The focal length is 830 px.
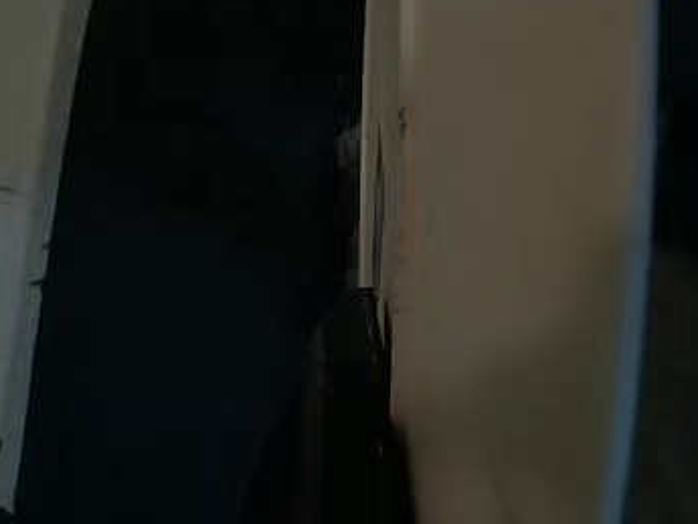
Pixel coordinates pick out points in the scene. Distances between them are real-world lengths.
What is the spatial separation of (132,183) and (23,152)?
71mm

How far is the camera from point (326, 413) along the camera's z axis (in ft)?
0.244

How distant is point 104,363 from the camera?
54.4 cm

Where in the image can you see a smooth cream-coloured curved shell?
(516,259)

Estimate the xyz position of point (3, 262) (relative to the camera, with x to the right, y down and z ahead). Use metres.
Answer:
(-0.223, 0.000, 0.525)

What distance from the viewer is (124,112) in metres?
0.521

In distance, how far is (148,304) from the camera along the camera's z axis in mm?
543

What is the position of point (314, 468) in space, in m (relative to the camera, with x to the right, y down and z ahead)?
(-0.003, 0.018, 0.071)

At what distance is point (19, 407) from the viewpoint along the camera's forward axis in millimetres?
539

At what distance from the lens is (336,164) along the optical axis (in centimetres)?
54.8

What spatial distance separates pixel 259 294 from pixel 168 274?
0.062 m

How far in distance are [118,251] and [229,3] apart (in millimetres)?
177

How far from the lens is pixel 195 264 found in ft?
1.785

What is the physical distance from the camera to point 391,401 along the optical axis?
0.078 m

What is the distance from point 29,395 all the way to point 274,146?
0.230 m
